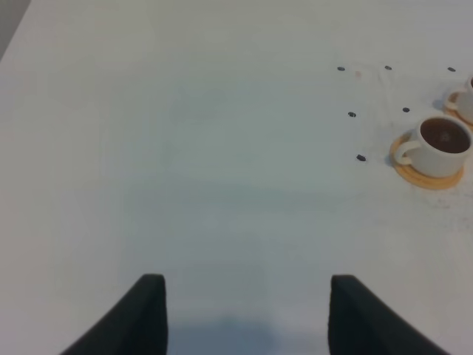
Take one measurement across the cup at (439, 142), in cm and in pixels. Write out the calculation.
Real span ≈ 5.5 cm
Edges: (419, 172), (455, 119)
Apparent span = √((455 - 419)² + (172 - 119)²) = 64 px
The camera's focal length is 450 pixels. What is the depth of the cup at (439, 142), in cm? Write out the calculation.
Distance = focal length × real span / apparent span = 450 × 5.5 / 64 = 38.7 cm
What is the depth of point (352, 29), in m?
0.560
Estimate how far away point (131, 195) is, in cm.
38.5
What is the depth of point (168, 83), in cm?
47.9
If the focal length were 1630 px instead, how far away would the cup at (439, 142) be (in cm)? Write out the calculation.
Distance = focal length × real span / apparent span = 1630 × 5.5 / 64 = 140.1 cm
